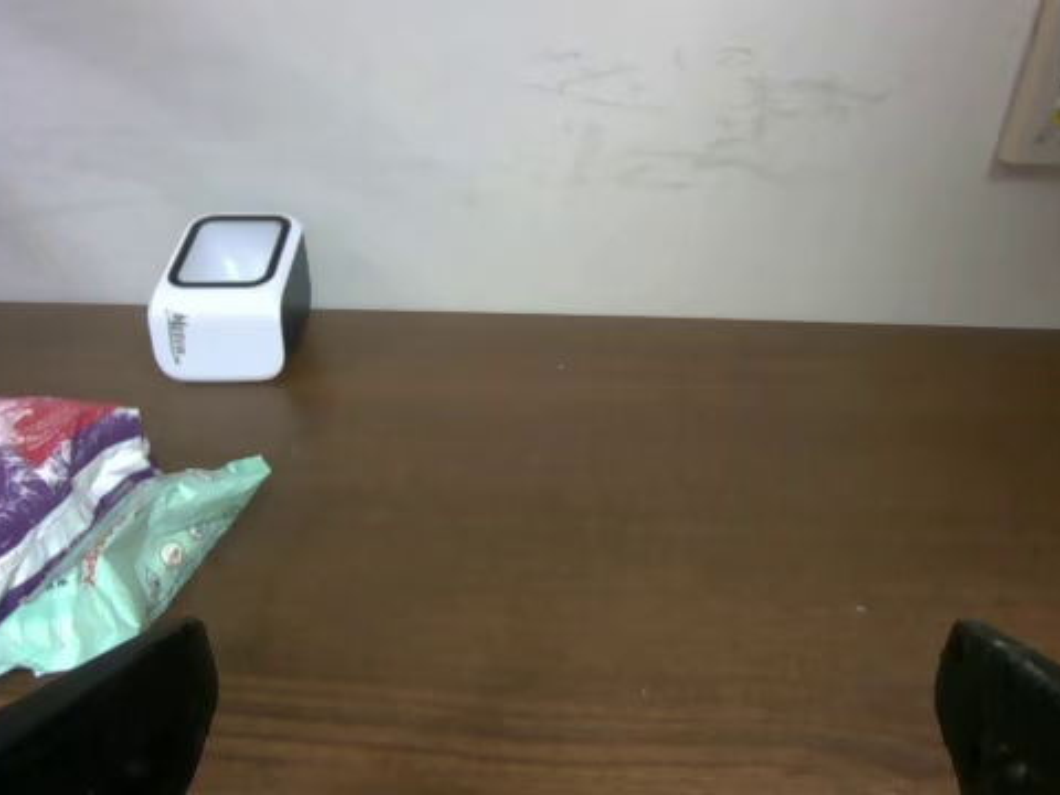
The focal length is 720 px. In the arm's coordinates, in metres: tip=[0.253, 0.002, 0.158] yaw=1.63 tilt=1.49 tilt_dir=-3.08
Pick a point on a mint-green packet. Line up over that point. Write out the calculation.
Mint-green packet: at (115, 581)
Going straight down, the gripper lands: below the image
Offset right in the image ≈ -0.183 m
Offset up in the image ≈ 0.149 m
Image right, in the arm's axes = (cos(yaw), sin(yaw)) = (cos(1.63), sin(1.63)) = (-0.059, 0.998)
Image up, in the arm's axes = (-sin(yaw), cos(yaw)) = (-0.998, -0.059)
Move = offset right * image right + offset up * image up = -0.183 * (-0.059, 0.998) + 0.149 * (-0.998, -0.059) = (-0.138, -0.191) m
Target = tip + move = (0.253, 0.002) + (-0.138, -0.191) = (0.115, -0.189) m
Distance to move = sqrt((-0.138)^2 + (-0.191)^2) = 0.236 m
Lined up before moving (within 0.02 m)? 0.236 >= 0.02, so no
